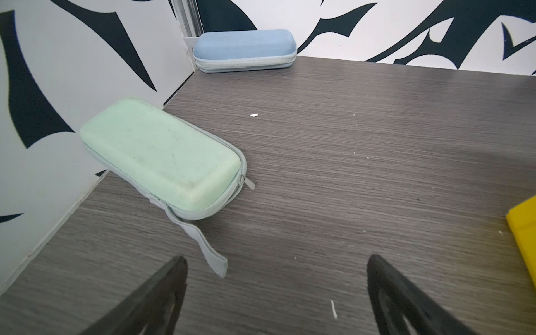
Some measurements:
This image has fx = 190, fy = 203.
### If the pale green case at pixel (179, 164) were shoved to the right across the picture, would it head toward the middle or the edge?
The middle.

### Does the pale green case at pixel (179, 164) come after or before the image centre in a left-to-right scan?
Before.

